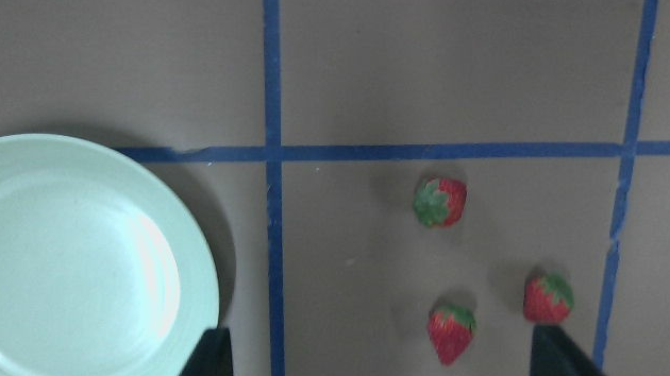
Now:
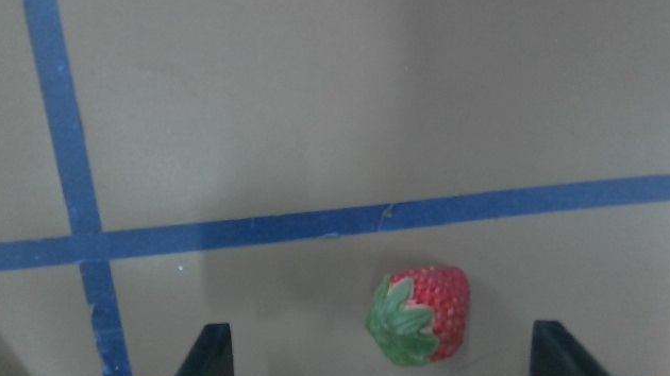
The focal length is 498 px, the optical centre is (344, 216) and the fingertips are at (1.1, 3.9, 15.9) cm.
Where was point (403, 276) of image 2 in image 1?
[434, 178]
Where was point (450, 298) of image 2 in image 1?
[457, 192]
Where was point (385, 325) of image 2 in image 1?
[424, 201]
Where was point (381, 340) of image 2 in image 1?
[420, 210]
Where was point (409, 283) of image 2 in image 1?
[437, 181]
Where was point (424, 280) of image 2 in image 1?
[445, 181]
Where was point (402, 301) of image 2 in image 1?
[433, 189]
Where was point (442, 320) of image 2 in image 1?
[452, 200]
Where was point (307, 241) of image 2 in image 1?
[384, 161]
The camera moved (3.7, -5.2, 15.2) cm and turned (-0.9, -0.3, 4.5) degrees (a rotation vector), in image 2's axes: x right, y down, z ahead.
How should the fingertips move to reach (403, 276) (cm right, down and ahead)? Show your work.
Same point in image 1: (434, 178)
Lens distortion: small
Without the rotation = (434, 178) rotated by (0.9, 0.3, -4.5) degrees = (433, 163)
Shift in y = 163 - 276 = -113 px
Pixels from centre = 163 - 216 = -53 px
Depth = (focal length * move down - pixels from centre * move ahead) / shift = (498 * (-5.2) - (-53) * 15.2) / (-113) = (-2589.6 - (-805.6)) / (-113) = -1784 / (-113) = 15.8 cm
Right of the camera = (x - centre x) * depth / focal length = (403 - 344) * 15.8 / 498 = 1.9 cm
Down from the camera = (y - centre y) * depth / focal length = (276 - 216) * 15.8 / 498 = 1.9 cm
From the fingertips = (right, down, depth) - fingertips = (1.9, 1.9, 15.8) - (1.1, 3.9, 15.9) = (0.8, -2.0, -0.1) cm
If I closed now, would that point be between the fingertips? no
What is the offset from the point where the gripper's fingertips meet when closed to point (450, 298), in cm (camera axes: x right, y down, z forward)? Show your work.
Same point in image 1: (457, 192)
Lens distortion: small
Without the rotation = (457, 192) rotated by (0.9, 0.3, -4.5) degrees = (457, 175)
Shift in y = 175 - 298 = -123 px
Pixels from centre = 175 - 216 = -41 px
Depth = (focal length * move down - pixels from centre * move ahead) / shift = (498 * (-5.2) - (-41) * 15.2) / (-123) = (-2589.6 - (-623.2)) / (-123) = -1966.4 / (-123) = 16.0 cm
Right of the camera = (x - centre x) * depth / focal length = (450 - 344) * 16.0 / 498 = 3.4 cm
Down from the camera = (y - centre y) * depth / focal length = (298 - 216) * 16.0 / 498 = 2.6 cm
From the fingertips = (right, down, depth) - fingertips = (3.4, 2.6, 16.0) - (1.1, 3.9, 15.9) = (2.3, -1.3, 0.1) cm
If I closed now, would that point be between the fingertips? maybe
